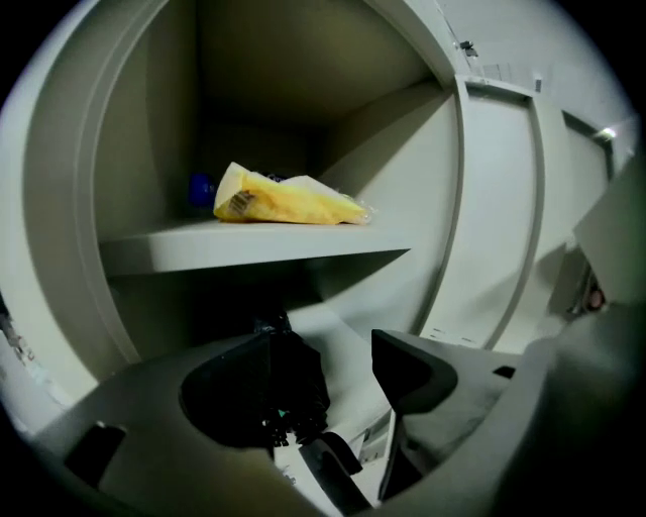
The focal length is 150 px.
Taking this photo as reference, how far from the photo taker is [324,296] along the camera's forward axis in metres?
0.389

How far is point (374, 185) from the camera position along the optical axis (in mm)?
231

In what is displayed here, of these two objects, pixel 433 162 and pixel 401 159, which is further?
pixel 401 159

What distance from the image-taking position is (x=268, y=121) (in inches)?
11.12

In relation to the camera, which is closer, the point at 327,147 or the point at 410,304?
the point at 410,304

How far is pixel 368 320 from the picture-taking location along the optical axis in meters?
0.268

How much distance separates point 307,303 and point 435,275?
0.976ft

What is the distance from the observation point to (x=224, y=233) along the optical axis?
7.4cm

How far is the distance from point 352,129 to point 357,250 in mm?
281

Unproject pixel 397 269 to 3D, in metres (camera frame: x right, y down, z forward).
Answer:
(0.111, 0.017, 0.216)

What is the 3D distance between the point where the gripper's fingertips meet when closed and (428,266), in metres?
0.150

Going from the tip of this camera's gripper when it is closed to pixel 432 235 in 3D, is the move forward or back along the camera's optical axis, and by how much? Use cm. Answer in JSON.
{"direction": "forward", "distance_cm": 5.6}

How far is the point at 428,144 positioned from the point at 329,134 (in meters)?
0.257

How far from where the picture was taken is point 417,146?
159mm

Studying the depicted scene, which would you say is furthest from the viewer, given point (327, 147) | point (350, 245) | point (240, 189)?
point (327, 147)

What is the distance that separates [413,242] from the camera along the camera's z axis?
0.606 feet

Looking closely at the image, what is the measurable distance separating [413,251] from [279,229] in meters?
0.181

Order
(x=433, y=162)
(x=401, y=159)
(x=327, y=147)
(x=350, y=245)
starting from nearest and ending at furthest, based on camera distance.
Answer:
(x=350, y=245) < (x=433, y=162) < (x=401, y=159) < (x=327, y=147)

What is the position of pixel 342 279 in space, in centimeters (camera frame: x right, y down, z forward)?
(4.1, 4.6, 32.4)

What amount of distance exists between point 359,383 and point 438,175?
1.003 ft

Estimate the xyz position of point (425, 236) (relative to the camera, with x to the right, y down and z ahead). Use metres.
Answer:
(0.131, -0.027, 0.174)

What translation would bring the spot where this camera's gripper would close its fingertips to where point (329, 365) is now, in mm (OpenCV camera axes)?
(2, 121, 107)

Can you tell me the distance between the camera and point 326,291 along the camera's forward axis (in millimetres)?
381

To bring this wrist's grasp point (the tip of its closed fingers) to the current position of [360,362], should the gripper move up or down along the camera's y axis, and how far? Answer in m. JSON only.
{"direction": "down", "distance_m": 0.125}

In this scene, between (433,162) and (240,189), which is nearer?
(240,189)

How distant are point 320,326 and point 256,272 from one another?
22.5cm

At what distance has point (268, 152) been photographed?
1.110 ft
